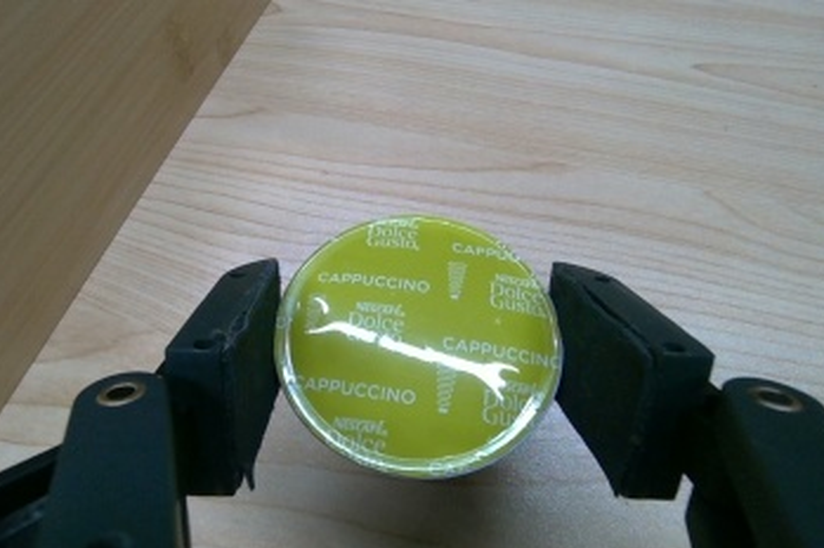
Set the gripper width for the green capsule at [416, 346]: how wide is it?
Answer:
4.5 cm.
Please compute the straight-line distance between the green capsule at [416, 346] and the table at [638, 142].
Answer:
14.1 cm.
distance camera the table at [638, 142]
Answer:
17.7 cm.
